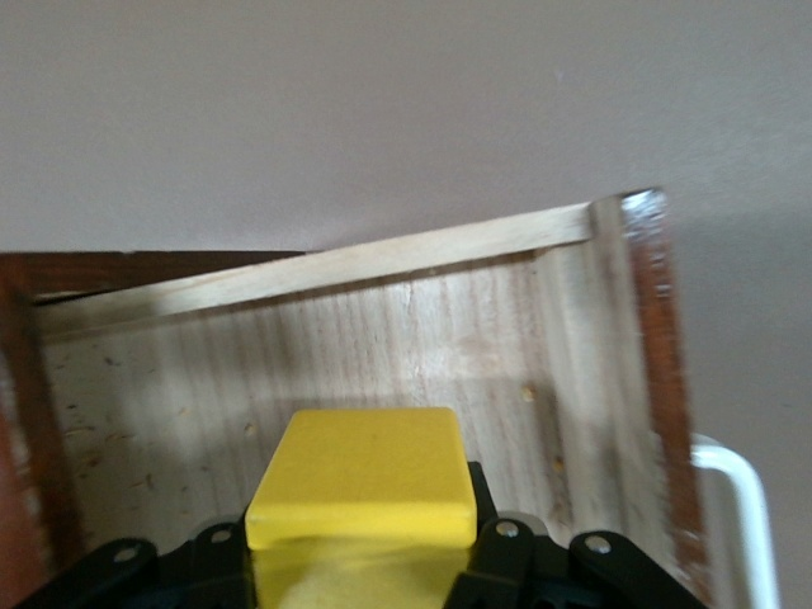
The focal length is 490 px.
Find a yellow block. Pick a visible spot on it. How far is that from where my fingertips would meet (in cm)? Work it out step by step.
Where the fingertips would meet: at (376, 485), depth: about 16.4 cm
Yellow block: at (362, 514), depth: about 11.0 cm
Forward = object depth - fingertip depth = 11.0 - 16.4 = -5.4 cm
Right of the fingertips: about 0.0 cm
Down from the fingertips: about -1.3 cm
Total distance = sqrt(forward^2 + right^2 + down^2) = sqrt((-5.4)^2 + 0.0^2 + (-1.3)^2) = 5.6 cm
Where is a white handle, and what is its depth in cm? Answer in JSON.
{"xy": [756, 577], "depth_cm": 15.9}
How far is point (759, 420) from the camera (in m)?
0.279
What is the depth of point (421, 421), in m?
0.145
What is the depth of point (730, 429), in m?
0.283
